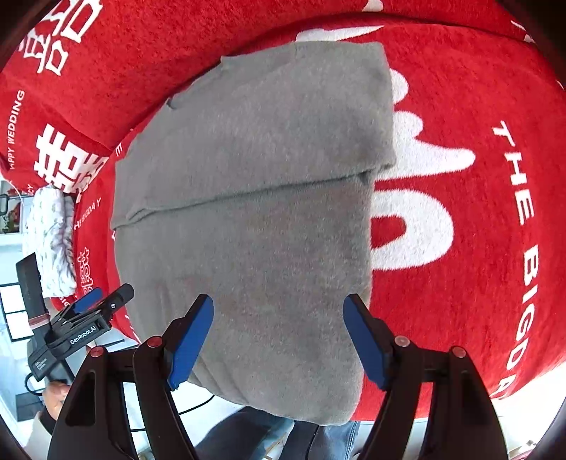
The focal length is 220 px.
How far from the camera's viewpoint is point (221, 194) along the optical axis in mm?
206

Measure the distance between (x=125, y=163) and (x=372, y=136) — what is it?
422 mm

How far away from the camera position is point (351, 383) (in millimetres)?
151

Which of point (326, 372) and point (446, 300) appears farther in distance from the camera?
point (326, 372)

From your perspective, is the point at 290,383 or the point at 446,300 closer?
the point at 446,300

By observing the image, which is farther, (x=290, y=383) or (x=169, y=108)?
(x=169, y=108)

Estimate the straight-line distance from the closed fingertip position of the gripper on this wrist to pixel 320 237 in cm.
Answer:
6.0

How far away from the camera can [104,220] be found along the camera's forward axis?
0.460 meters

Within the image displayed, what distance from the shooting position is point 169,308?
0.249 m

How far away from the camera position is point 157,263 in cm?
26.2

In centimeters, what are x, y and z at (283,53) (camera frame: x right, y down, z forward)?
(0.7, -22.1, 18.9)

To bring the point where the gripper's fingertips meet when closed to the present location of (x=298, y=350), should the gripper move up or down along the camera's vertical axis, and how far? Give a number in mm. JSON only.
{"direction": "down", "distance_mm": 57}

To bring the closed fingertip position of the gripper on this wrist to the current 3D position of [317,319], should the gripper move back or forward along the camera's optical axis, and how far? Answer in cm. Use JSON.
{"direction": "forward", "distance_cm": 3.5}

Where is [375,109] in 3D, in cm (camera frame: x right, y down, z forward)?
(8.0, -10.7, 14.5)

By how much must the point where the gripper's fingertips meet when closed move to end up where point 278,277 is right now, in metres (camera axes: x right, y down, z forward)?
(0.000, -0.006, 0.052)

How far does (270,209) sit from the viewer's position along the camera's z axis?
0.616ft

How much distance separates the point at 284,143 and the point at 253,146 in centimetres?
3.0

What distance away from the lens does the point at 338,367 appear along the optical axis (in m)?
0.156

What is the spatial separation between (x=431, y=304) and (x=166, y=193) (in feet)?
0.934

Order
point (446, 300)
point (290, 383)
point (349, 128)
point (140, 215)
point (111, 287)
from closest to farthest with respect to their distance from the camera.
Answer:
1. point (446, 300)
2. point (349, 128)
3. point (290, 383)
4. point (140, 215)
5. point (111, 287)

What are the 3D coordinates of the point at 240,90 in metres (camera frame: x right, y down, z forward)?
(-0.041, -0.166, 0.201)

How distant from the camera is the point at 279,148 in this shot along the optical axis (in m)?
0.176

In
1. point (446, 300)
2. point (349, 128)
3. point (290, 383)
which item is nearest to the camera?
point (446, 300)

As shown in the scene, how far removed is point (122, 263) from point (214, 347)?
241 millimetres

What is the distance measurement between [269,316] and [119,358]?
135 mm

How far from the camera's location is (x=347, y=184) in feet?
0.506

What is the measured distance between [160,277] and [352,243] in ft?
0.779
